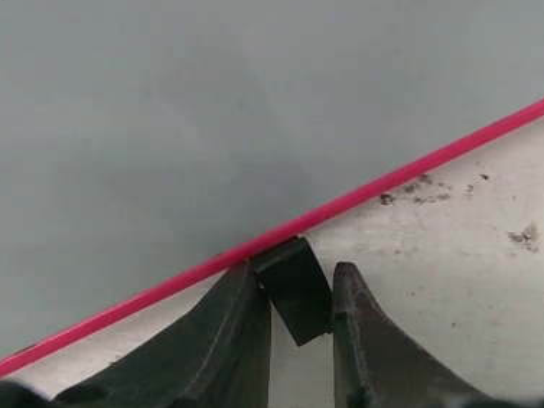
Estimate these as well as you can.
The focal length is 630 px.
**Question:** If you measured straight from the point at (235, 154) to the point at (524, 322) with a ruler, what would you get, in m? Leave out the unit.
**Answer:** 0.089

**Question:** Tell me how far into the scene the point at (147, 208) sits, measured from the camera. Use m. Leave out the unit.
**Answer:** 0.164

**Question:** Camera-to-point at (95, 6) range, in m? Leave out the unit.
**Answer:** 0.154

